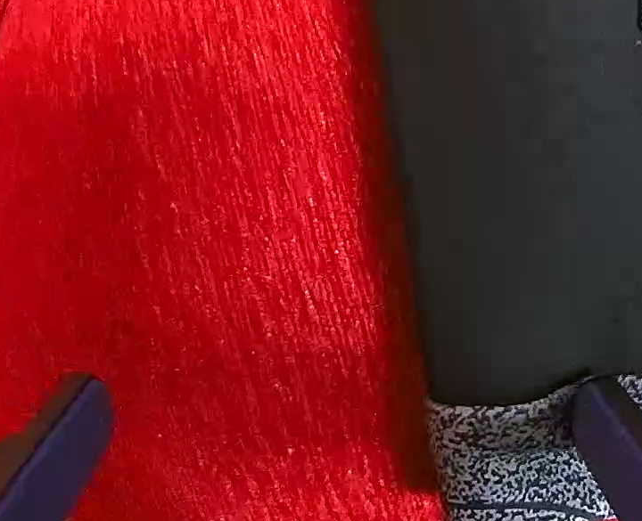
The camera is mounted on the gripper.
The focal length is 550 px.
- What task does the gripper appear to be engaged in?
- Apparently handling fabric items
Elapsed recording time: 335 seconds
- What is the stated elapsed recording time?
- 335 seconds
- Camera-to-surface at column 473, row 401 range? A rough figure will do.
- The surface at column 473, row 401 lies at roughly 12 cm from the camera.
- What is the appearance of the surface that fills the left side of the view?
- Bright red, shiny and finely textured
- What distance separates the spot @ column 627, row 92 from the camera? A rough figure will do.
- In this image, the depth of the spot @ column 627, row 92 is roughly 11 cm.
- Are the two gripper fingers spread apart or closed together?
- The gripper fingers are spread apart.
